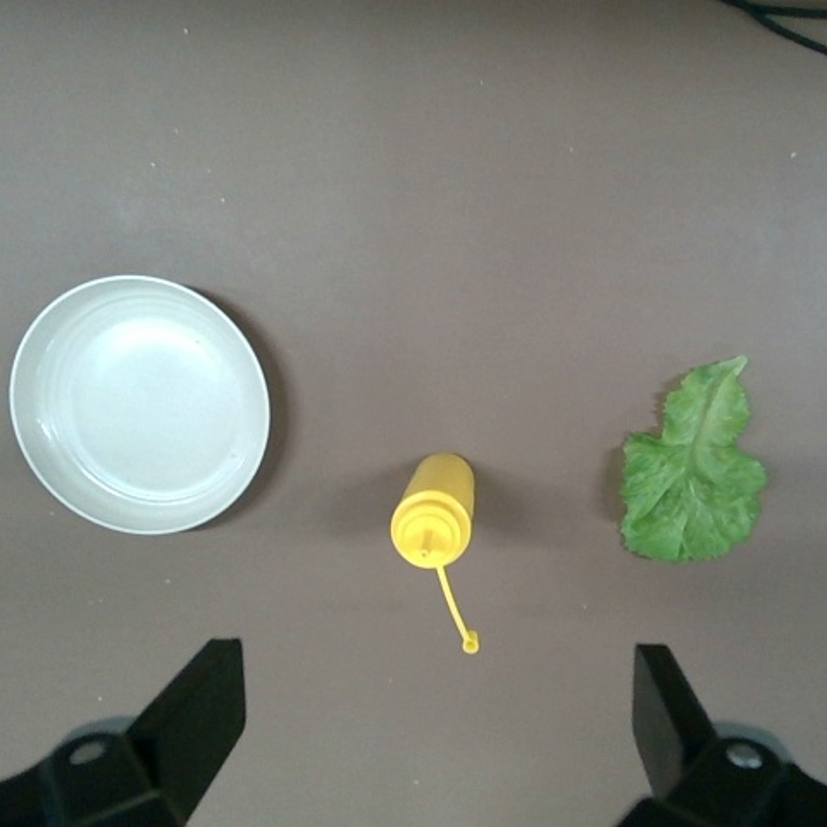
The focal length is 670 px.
> Is it wrong to say the lettuce leaf isn't to the right of the yellow squeeze bottle @ (433, 517)?
yes
> If the lettuce leaf slid a bit leftward in the camera's view, would the room between it and the gripper become smaller or larger?
smaller
